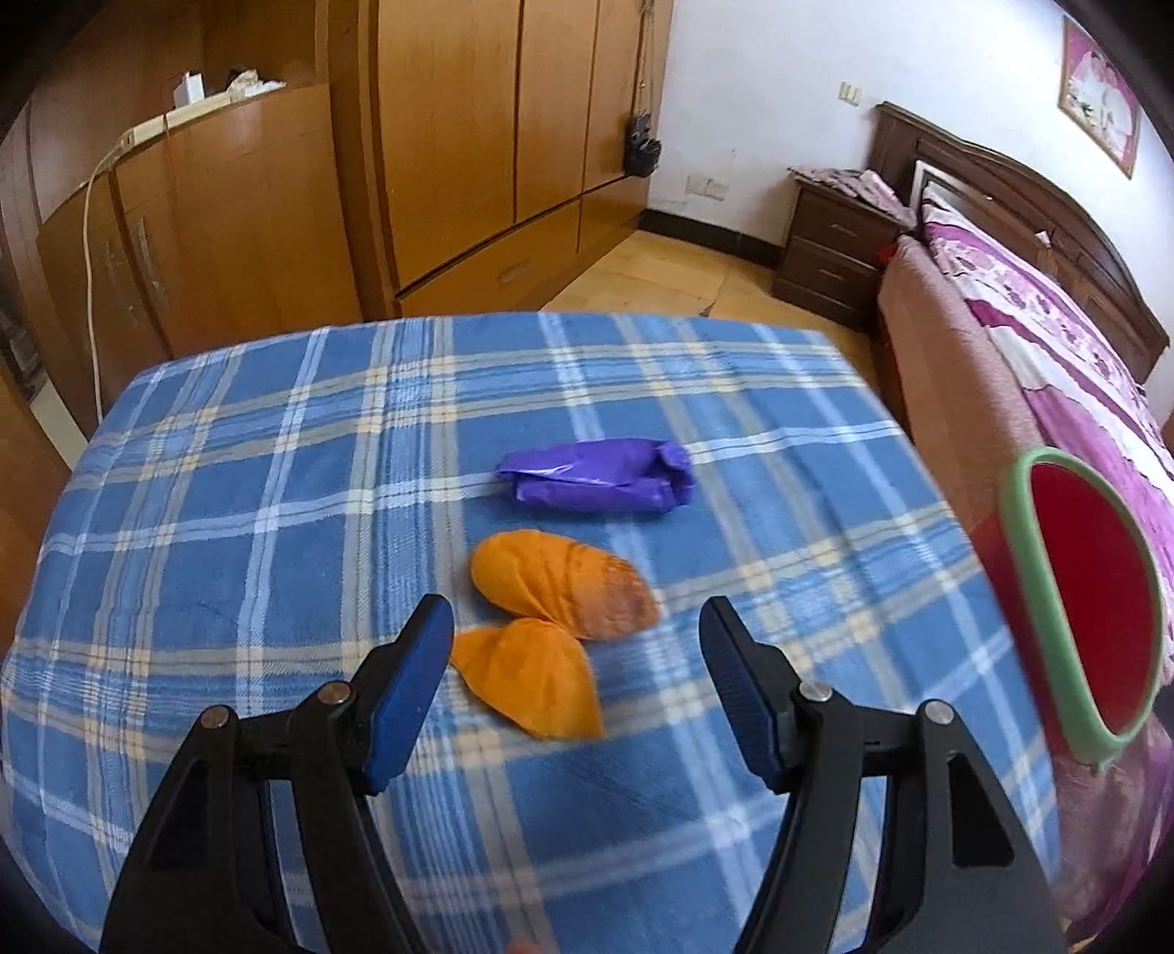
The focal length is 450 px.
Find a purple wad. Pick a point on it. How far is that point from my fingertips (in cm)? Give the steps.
Where the fingertips would meet: at (580, 602), depth ≈ 13.1 cm
Purple wad: at (625, 475), depth ≈ 16.7 cm
Ahead = object depth − fingertip depth = 16.7 − 13.1 = 3.6 cm
Right of the fingertips ≈ 1.7 cm
Down from the fingertips ≈ -3.9 cm
Straight-line distance = √(ahead² + right² + down²) = √(3.6² + 1.7² + (-3.9)²) = 5.6 cm
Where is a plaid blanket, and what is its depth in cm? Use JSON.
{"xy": [263, 508], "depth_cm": 16.5}
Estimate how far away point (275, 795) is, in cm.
9.5
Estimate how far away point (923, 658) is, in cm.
14.2
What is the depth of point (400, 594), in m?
0.150
